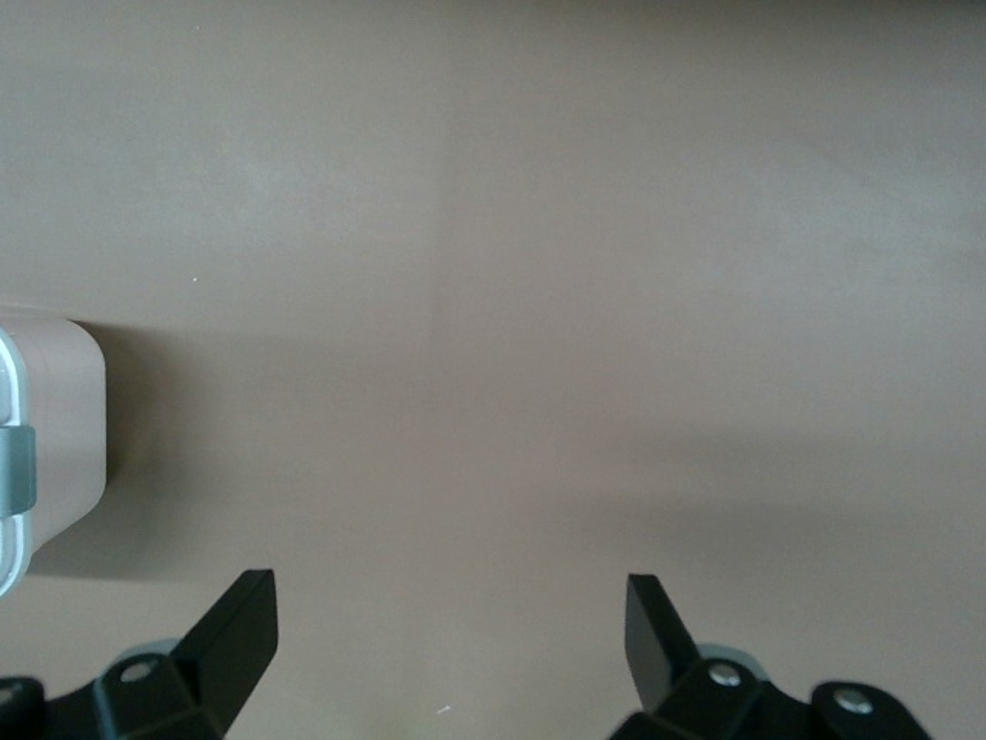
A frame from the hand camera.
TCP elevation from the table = 40.9 cm.
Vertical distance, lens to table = 56.2 cm.
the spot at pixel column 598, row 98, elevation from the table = 0.0 cm.
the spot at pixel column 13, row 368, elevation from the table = 14.3 cm.
